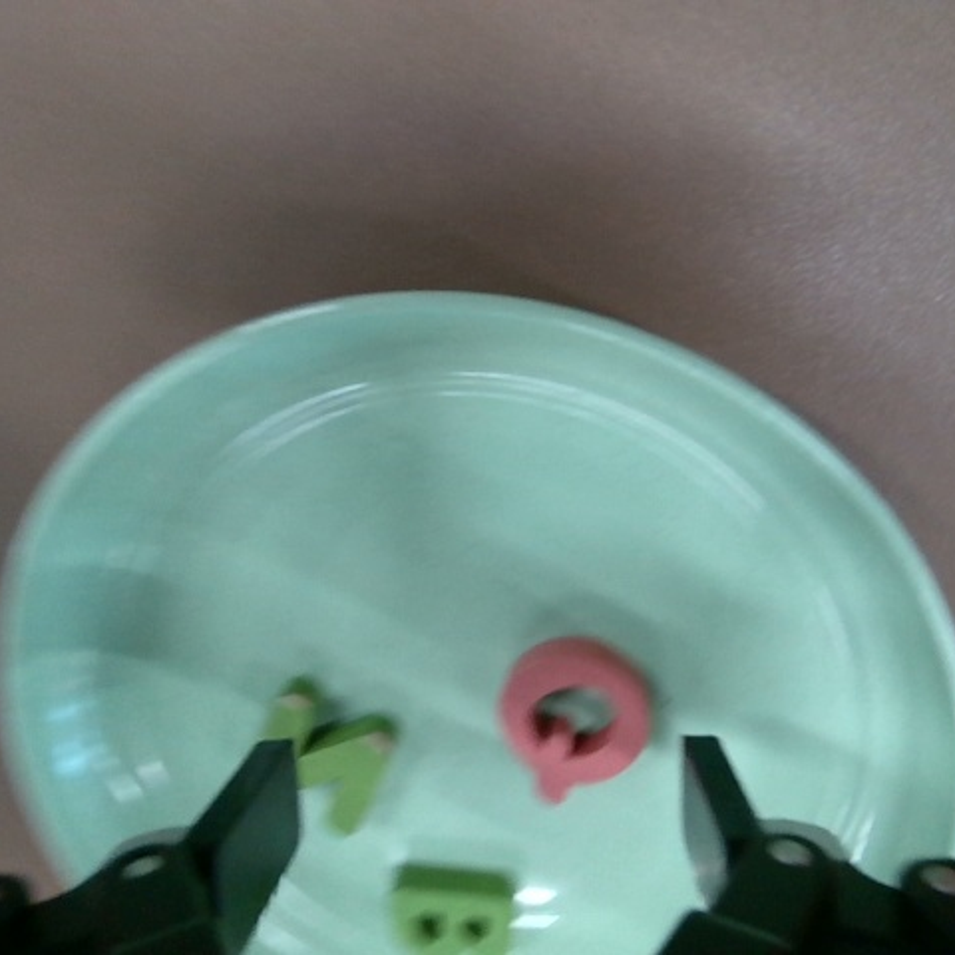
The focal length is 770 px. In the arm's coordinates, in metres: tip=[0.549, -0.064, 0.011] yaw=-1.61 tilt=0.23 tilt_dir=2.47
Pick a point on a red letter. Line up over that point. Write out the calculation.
Red letter: at (575, 713)
Going straight down, the gripper lands at: (499, 728)
Offset right in the picture ~ 0.018 m
Offset up in the picture ~ 0.006 m
Picture right, in the arm's axes = (cos(yaw), sin(yaw)) = (cos(-1.61), sin(-1.61)) = (-0.039, -0.999)
Picture up, in the arm's axes = (-sin(yaw), cos(yaw)) = (0.999, -0.039)
Move = offset right * picture right + offset up * picture up = 0.018 * (-0.039, -0.999) + 0.006 * (0.999, -0.039) = (0.005, -0.018) m
Target = tip + move = (0.549, -0.064) + (0.005, -0.018) = (0.554, -0.082) m
Length of the move = sqrt(0.005**2 + (-0.018)**2) = 0.019 m
Lined up before the move (within 0.02 m)? 0.019 < 0.02, so yes
